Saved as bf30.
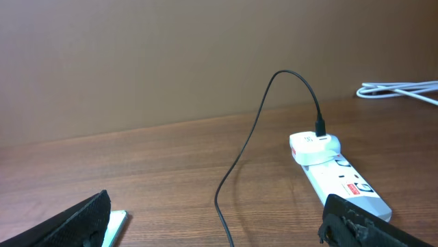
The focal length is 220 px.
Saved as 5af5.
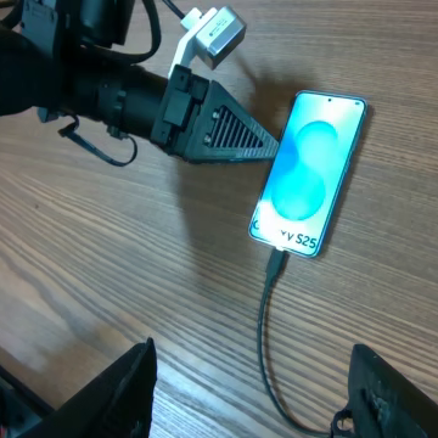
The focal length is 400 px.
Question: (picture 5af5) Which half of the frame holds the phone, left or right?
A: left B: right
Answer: B

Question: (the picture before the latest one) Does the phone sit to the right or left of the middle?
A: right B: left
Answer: B

